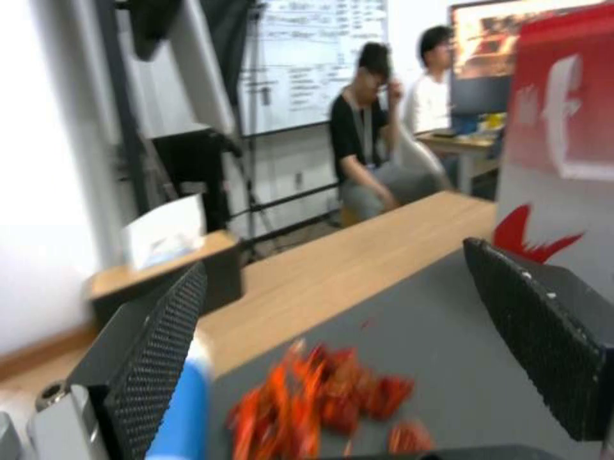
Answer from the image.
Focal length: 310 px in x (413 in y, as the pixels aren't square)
Operator: Who's farther from the camera here, the spot at [217, 117] or the blue-and-white paper cup seen at [185, 409]?
Robot: spot at [217, 117]
Operator: what depth is the shells seen at [319, 402] at
Use centimeters. Number only.
Robot: 33
Operator: the spot at [395, 42] further than 710 centimetres from cam
Robot: No
Operator: closer one? the spot at [40, 101] / the spot at [155, 77]
Robot: spot at [40, 101]
